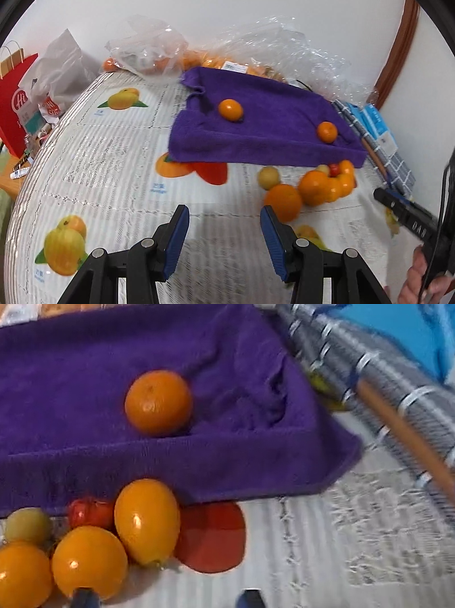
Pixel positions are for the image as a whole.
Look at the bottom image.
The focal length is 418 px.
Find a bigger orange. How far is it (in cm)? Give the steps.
Pixel: (158, 403)
Opposite edges: (124, 403), (192, 403)
Size in pixels = 192 - 124 = 68 px
Physical size ~ 4.2 cm
Depth = focal length * physical size / size in pixels = 418 * 4.2 / 68 = 25.8 cm
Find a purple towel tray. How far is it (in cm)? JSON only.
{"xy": [38, 467], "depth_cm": 21.0}
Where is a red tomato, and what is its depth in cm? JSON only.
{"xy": [90, 511], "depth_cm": 20.1}
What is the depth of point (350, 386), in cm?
25.5
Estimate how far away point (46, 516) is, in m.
0.206
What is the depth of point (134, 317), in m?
0.352
